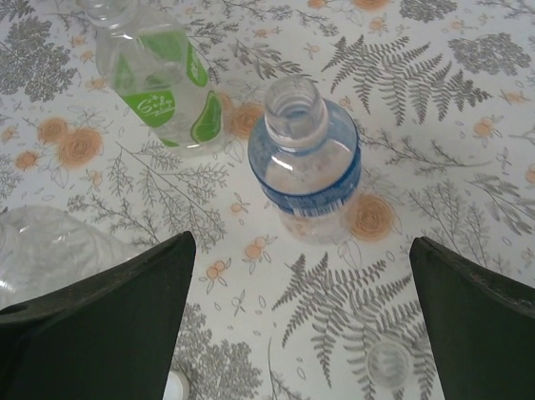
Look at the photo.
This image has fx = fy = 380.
<question>If I tell a helper to swap the white bottle cap at (x=171, y=394) with the blue-label bottle at (x=305, y=160), in which direction would they carry the white bottle cap at (x=171, y=394) across the image, left or right?
A) left B) right</question>
<answer>B)</answer>
<question>Which side edge of the image, left or right, would the green-tinted bottle at (x=157, y=79) reach if pushed sideways along the longest route out?
A) right B) left</question>
<answer>A)</answer>
<question>If the white bottle cap at (x=171, y=394) slid into the blue-label bottle at (x=305, y=160), which way would the blue-label bottle at (x=305, y=160) get knocked from the camera's view, right or left?
A) left B) right</question>
<answer>B)</answer>
